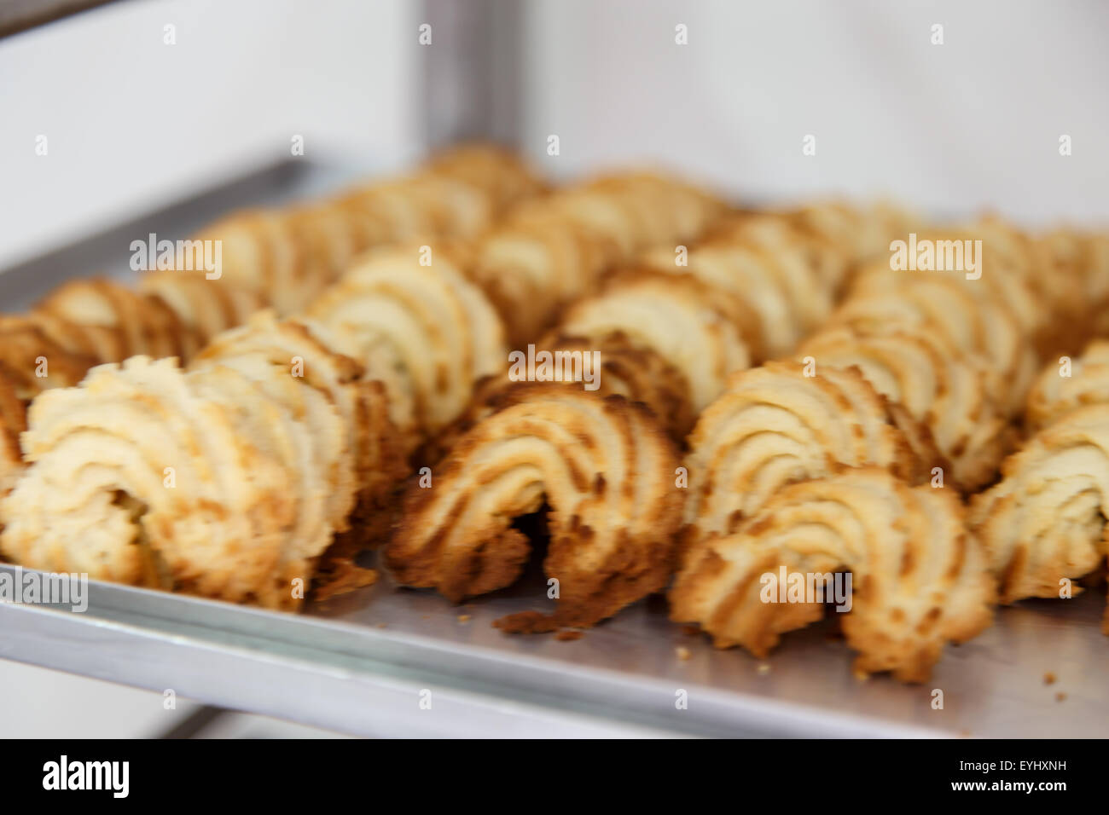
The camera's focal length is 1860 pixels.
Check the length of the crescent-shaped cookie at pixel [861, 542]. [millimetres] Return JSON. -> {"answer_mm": 63}
